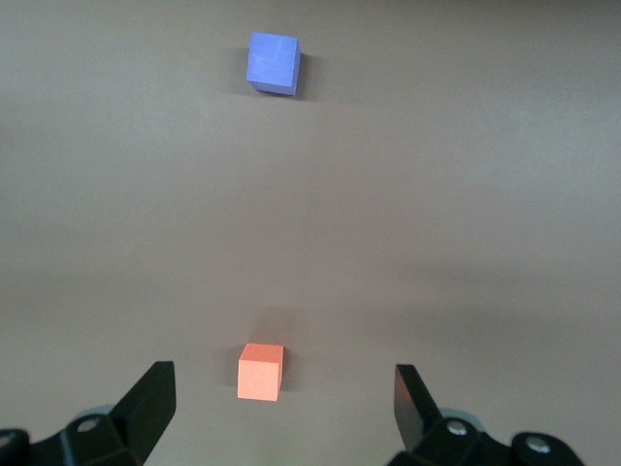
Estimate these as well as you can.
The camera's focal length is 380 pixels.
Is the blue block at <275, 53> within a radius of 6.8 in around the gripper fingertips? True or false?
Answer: false
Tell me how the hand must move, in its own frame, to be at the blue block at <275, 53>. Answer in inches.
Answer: 1.4 in left, 10.0 in up, 13.7 in forward
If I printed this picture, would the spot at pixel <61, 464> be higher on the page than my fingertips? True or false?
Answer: false
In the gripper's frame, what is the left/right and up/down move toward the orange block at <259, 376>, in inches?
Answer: 2.6 in left, 7.7 in down
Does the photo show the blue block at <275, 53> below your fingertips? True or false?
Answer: false
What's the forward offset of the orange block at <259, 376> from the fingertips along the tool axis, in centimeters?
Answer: 37.4 cm
